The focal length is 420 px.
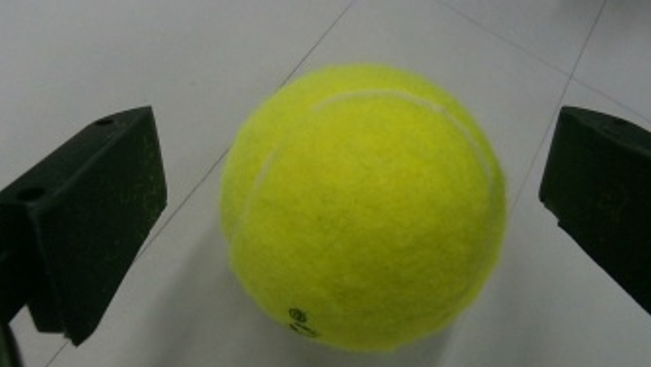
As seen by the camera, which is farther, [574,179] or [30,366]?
[30,366]

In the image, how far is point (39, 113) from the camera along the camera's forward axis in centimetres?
13.5

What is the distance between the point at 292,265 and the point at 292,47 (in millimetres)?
105

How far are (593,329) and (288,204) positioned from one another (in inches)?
4.64

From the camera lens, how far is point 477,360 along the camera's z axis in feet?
0.417

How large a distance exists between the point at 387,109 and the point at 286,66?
86 millimetres

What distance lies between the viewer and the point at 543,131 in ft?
0.524

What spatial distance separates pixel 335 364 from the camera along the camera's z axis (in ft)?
0.399

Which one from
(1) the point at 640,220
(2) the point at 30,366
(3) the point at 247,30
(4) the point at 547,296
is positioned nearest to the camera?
(1) the point at 640,220

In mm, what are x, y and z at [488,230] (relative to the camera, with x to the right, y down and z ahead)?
(32, 9, 82)

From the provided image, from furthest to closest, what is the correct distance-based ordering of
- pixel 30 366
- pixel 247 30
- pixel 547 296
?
pixel 247 30
pixel 547 296
pixel 30 366

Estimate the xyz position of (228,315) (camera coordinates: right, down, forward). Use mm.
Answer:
(-28, 38, 122)

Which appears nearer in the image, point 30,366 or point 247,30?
point 30,366

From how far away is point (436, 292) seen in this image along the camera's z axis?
3.07 inches

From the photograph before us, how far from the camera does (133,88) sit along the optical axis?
14.2cm

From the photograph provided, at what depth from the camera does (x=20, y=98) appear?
136 millimetres

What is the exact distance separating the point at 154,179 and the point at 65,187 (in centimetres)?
2.6

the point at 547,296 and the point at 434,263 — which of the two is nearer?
the point at 434,263

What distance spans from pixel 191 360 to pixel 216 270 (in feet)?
0.080

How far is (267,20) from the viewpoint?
0.161 m

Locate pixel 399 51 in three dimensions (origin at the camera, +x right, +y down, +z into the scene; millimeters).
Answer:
(29, -52, 164)

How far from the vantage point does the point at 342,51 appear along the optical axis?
160 millimetres

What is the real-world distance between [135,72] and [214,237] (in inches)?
2.60
